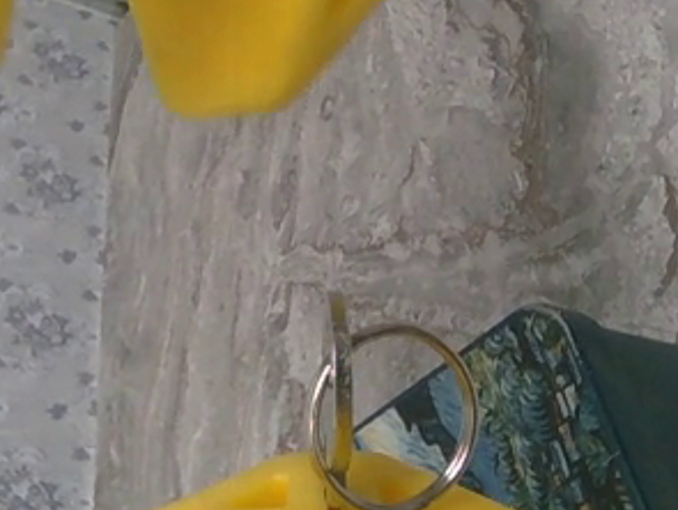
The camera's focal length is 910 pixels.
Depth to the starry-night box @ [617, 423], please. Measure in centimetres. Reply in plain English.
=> Somewhere near 21.2cm.
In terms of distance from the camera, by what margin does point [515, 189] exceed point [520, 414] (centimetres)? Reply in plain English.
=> By about 11.8cm.
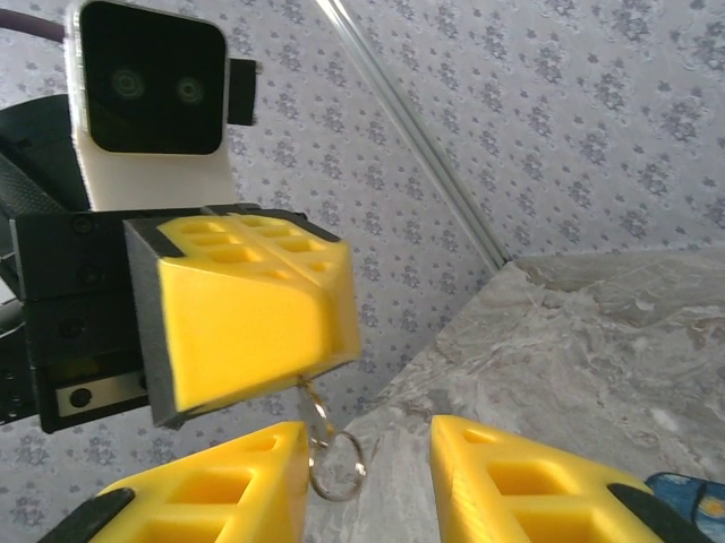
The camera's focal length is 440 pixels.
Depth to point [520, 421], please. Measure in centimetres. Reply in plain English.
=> Somewhere near 51.1cm.
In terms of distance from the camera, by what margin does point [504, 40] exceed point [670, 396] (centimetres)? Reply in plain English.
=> By about 18.9cm.
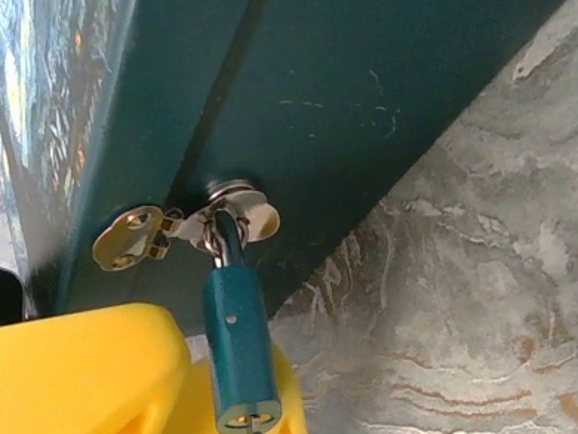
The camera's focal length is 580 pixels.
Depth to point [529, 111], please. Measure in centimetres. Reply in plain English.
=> Somewhere near 10.9cm.
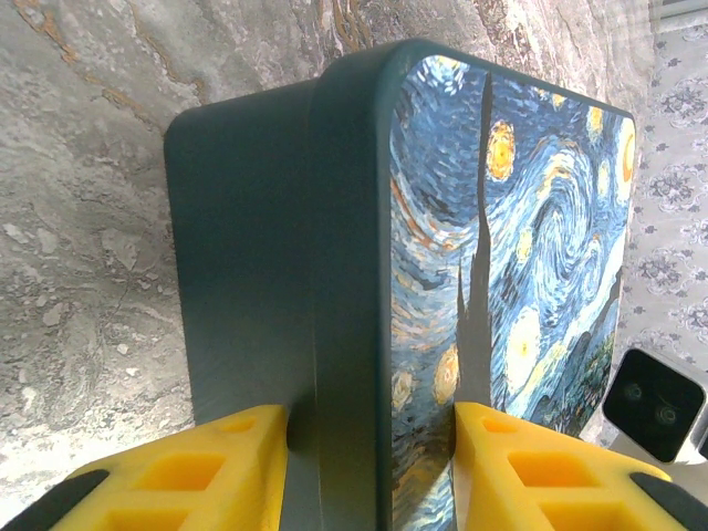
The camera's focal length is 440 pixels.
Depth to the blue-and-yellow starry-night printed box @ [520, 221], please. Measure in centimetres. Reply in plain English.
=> Somewhere near 10.1cm.
